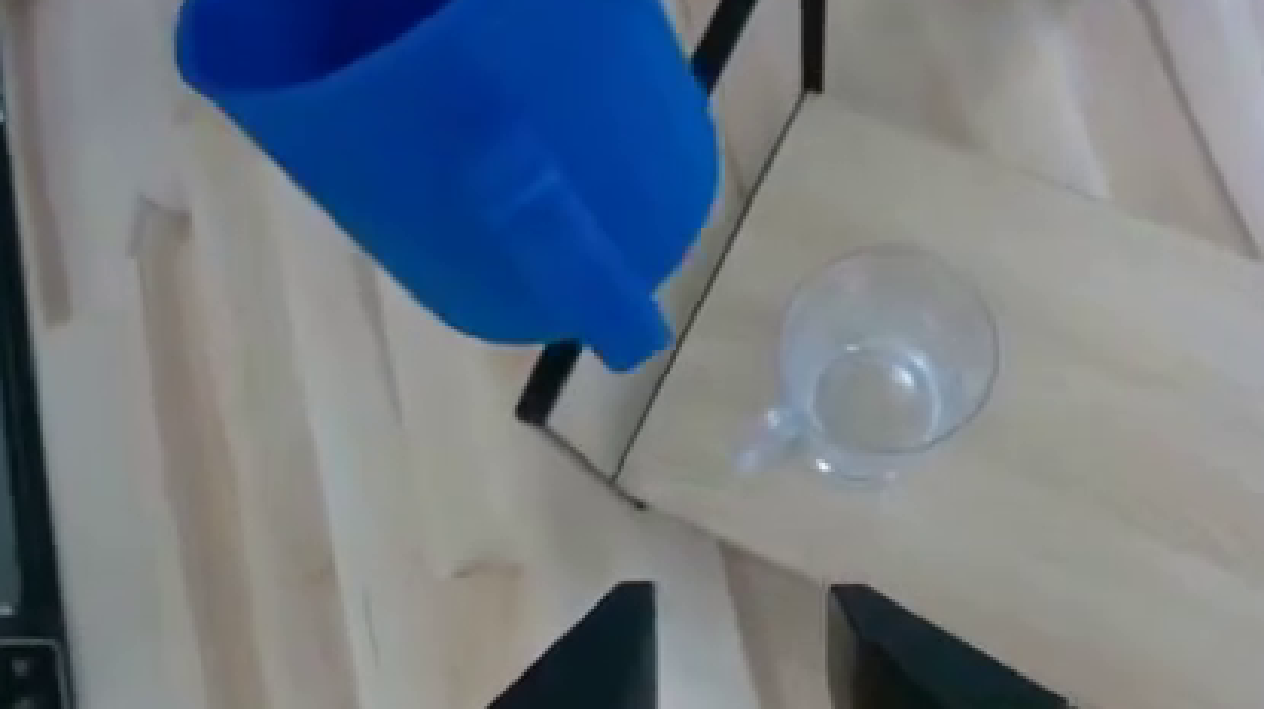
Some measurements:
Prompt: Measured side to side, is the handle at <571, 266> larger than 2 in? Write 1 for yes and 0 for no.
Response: 0

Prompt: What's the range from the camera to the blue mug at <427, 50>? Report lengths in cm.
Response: 15.5 cm

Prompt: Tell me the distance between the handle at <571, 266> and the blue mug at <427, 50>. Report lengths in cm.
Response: 4.2 cm

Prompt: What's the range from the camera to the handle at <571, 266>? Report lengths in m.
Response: 0.176 m

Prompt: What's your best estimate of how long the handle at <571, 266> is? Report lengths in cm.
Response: 4.5 cm

